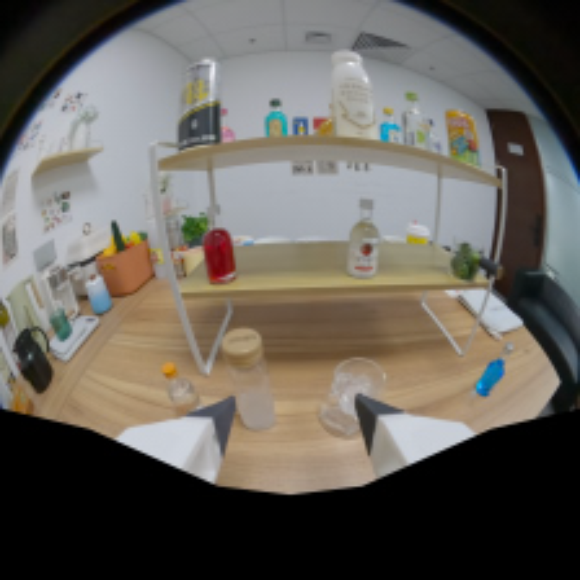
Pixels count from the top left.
The distance between the lens and the red bottle near column 221, row 255 is 265 mm.
The orange pot near column 128, row 267 is at a depth of 587 mm.
Behind the small yellow-capped bottle near column 174, row 384, at a greater camera distance, sits the wooden table near column 299, row 330, by 217 mm.
Taking depth into account, the red bottle near column 221, row 255 and the tan lid near column 242, row 345 are 123 mm apart.
The picture puts the white-framed two-tier shelf near column 312, row 278 at a depth of 285 mm.
Measured from the camera, the tan lid near column 242, row 345 is 197 mm away.
Relative to the camera, pixel column 244, row 381 sits at a depth of 205 mm.
